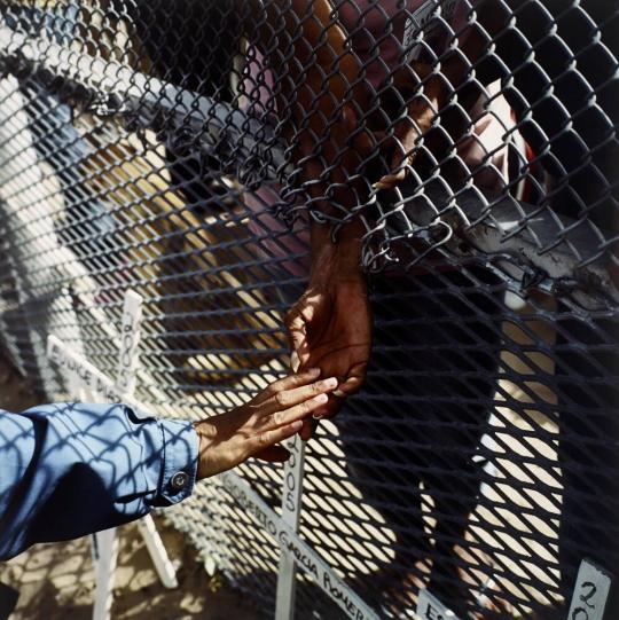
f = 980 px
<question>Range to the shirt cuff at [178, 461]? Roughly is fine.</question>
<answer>113 cm.</answer>
